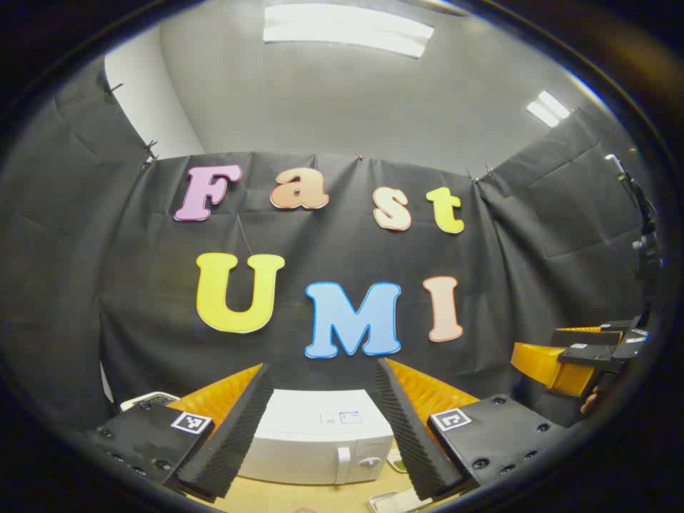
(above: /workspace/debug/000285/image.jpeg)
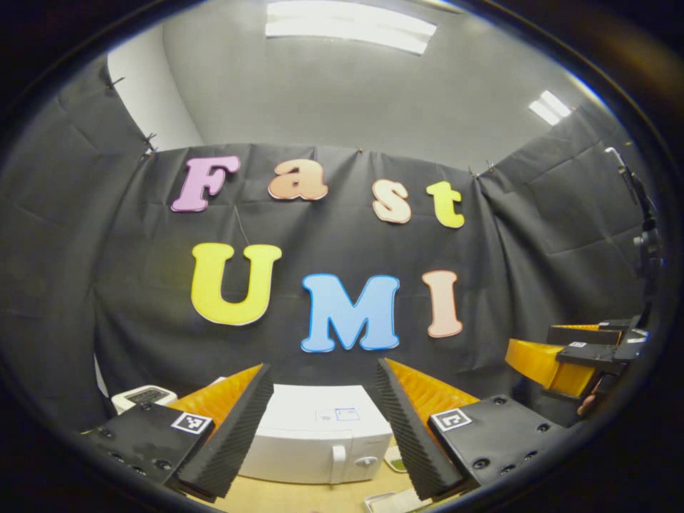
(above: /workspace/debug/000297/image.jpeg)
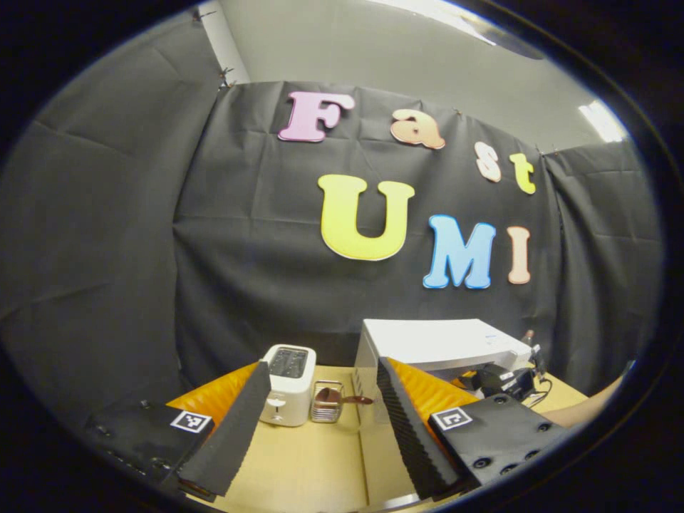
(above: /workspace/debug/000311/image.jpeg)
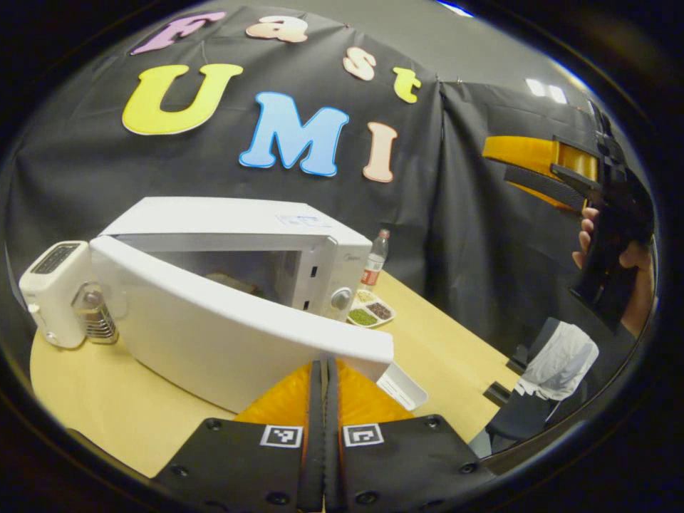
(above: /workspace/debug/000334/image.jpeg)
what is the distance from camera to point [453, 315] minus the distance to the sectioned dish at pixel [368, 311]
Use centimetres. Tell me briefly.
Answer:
Point [453, 315] sits 44.1 cm further back.
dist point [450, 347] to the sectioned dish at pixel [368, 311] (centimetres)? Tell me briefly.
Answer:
Close to 27.8 cm.
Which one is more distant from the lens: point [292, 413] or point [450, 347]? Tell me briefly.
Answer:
Farther: point [450, 347]
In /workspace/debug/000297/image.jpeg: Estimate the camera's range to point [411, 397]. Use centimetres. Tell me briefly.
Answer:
It's 9.1 cm away.
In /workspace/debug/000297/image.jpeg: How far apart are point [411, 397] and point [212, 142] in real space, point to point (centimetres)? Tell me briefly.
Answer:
Roughly 306.8 cm in a straight line.
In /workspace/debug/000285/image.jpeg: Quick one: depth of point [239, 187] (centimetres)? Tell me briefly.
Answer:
91.4 cm from the camera.
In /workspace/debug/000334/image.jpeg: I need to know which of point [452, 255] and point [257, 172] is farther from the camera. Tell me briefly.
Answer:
I think point [452, 255].
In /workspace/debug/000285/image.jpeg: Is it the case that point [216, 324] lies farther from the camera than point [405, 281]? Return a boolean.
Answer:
false
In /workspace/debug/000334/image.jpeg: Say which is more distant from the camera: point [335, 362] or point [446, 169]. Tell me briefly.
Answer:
Point [446, 169] sits farther back.
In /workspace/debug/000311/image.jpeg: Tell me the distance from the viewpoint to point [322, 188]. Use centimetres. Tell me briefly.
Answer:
I'd say 77.8 cm.
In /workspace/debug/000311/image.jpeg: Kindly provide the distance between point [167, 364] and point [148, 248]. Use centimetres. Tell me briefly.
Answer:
44.6 cm or so.
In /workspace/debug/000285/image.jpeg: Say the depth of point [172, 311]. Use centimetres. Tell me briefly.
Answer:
It's about 65.0 cm away.
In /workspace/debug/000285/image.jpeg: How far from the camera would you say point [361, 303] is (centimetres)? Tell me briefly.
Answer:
83.1 cm or so.
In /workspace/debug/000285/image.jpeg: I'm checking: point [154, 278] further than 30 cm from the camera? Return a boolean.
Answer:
true
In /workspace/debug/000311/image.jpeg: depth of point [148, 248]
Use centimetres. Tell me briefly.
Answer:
46.9 cm from the camera.
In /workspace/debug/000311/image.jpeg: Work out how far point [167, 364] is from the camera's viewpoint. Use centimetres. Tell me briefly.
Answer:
Roughly 51.0 cm from the viewpoint.
